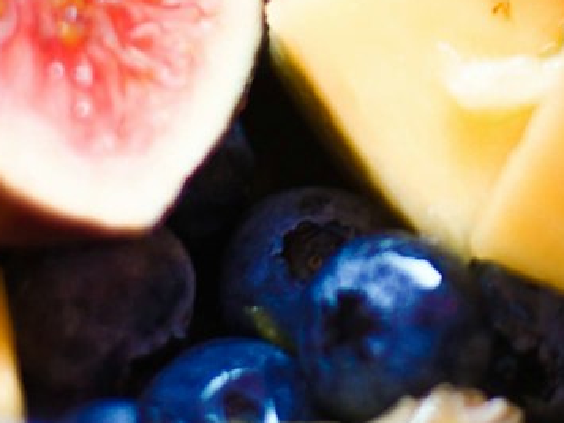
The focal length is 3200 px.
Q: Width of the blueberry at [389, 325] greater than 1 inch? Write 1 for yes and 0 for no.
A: 0
